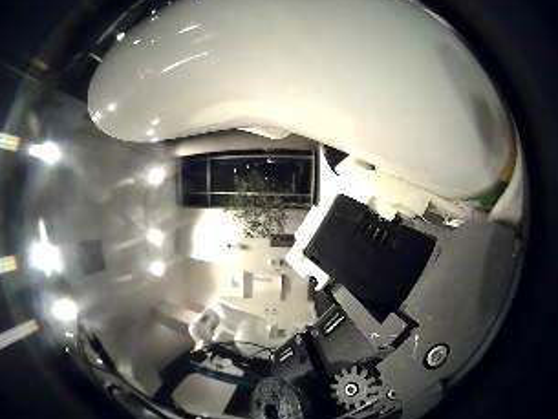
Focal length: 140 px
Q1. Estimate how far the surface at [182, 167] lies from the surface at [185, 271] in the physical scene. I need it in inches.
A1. About 114.3in apart.

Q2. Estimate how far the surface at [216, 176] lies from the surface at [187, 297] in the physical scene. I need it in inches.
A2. About 141.3in apart.

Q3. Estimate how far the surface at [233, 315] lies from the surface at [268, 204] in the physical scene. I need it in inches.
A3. About 91.8in apart.

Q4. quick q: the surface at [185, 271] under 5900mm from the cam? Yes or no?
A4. yes

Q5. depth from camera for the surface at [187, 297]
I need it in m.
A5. 3.138m or so.

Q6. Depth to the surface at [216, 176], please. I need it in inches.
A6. About 135.3in from the camera.

